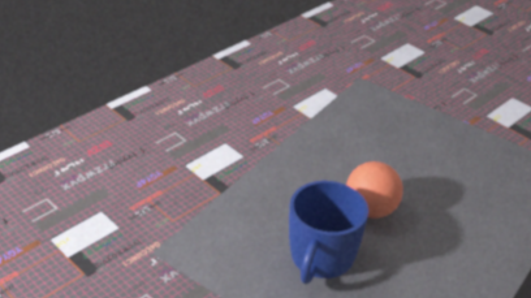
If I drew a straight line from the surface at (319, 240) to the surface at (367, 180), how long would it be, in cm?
Around 11.9 cm
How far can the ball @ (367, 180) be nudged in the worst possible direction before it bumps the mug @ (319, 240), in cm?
Around 2.4 cm
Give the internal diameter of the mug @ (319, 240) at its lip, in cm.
Around 7.6 cm
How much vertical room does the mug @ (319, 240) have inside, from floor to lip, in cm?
Around 6.7 cm
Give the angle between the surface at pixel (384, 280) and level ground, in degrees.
Around 0 degrees
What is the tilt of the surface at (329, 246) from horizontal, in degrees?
Around 88 degrees
